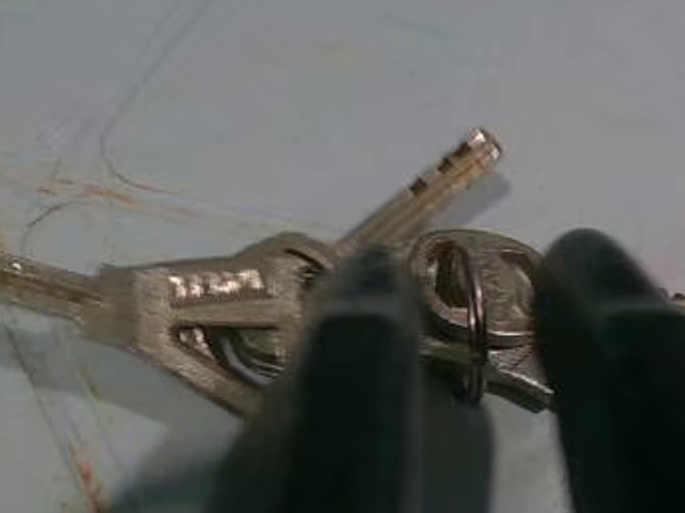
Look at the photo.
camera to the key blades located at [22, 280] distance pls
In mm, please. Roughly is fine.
104
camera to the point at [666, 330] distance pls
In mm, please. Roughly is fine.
76
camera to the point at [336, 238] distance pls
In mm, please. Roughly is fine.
123
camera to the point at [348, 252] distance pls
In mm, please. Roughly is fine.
123
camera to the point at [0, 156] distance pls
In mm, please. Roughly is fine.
123
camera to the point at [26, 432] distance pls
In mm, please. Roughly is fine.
103
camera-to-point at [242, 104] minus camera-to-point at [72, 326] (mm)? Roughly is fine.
26
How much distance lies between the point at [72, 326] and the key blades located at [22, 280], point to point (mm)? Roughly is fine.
10
